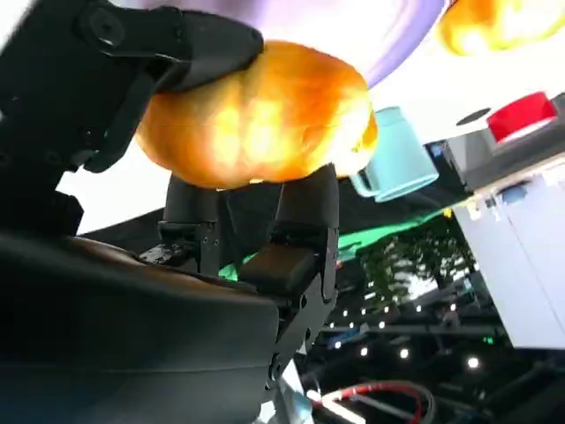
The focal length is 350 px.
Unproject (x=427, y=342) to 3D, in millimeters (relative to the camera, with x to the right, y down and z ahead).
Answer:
(2033, 1792, 4832)

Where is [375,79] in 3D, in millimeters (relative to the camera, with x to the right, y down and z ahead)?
(74, -109, 277)

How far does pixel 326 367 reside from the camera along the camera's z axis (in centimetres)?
486.7

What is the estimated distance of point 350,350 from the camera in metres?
4.914

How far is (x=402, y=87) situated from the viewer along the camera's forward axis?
0.367 metres

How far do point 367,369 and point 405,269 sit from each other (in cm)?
180.6

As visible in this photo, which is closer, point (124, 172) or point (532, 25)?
point (532, 25)

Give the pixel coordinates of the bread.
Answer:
(257, 116)

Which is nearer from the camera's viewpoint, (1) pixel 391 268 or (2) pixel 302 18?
(2) pixel 302 18

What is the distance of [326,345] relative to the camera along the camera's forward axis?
4.917 metres

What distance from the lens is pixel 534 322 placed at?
2.078 m

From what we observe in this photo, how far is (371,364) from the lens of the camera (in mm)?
4873

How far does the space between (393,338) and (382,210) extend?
178.76 inches

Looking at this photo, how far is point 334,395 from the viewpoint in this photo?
15.481ft

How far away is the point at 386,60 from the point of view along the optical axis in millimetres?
264

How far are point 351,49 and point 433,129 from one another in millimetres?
368

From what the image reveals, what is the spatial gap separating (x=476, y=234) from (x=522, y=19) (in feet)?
7.497
